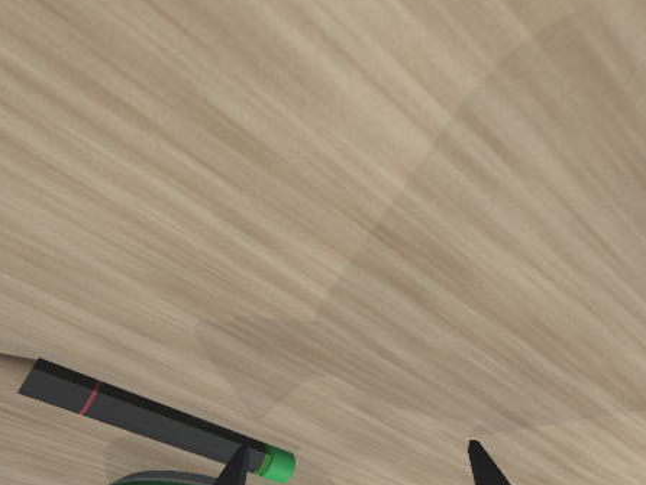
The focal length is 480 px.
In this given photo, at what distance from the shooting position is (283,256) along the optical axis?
0.087 metres

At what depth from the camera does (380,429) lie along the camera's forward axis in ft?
0.426

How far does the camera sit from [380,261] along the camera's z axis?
8.4 centimetres

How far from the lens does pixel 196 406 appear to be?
5.19 inches

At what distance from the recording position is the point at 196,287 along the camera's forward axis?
0.096 metres

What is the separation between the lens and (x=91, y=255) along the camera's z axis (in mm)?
93

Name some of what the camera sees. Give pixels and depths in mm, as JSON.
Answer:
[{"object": "pencil", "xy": [128, 410], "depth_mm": 124}]

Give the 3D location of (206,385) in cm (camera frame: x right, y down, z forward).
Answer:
(-3.0, 3.7, 12.3)

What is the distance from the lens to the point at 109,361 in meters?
0.120

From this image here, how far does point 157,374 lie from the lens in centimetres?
12.2

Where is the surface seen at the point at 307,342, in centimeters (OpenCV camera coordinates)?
(-0.3, 2.2, 10.4)
